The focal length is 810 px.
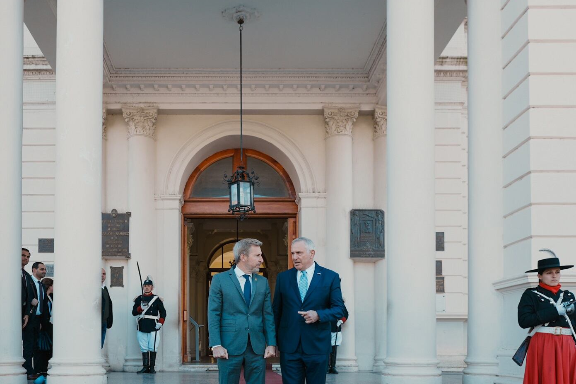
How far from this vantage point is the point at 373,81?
15160 mm

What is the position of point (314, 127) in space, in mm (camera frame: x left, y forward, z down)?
(-509, 15879, -1255)

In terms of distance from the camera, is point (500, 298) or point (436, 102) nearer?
point (500, 298)

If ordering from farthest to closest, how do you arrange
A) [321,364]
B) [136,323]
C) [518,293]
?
[136,323] > [518,293] > [321,364]

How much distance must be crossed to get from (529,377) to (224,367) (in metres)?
2.76

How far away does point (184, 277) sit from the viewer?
16.1 meters

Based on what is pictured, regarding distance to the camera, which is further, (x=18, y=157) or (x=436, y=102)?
(x=436, y=102)

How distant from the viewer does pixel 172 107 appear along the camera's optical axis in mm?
15391

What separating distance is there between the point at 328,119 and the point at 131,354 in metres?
5.71

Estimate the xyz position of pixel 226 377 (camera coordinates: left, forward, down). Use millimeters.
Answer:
(505, 6602, 1522)

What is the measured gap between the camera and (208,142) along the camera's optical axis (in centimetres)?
1574

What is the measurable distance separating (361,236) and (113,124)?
520cm

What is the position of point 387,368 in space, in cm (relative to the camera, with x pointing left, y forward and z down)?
(-111, 911, 198)

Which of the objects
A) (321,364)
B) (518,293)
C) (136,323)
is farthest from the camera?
(136,323)

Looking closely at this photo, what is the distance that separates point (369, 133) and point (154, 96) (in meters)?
4.22

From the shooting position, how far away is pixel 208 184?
16.5m

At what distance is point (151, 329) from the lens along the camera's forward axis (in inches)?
545

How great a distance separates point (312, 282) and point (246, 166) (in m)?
9.82

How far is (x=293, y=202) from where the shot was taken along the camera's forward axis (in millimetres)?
16415

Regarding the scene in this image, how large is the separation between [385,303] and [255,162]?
4012 millimetres

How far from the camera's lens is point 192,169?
16.3 m

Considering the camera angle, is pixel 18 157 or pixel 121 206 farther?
pixel 121 206

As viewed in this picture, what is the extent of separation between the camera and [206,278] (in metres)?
27.7
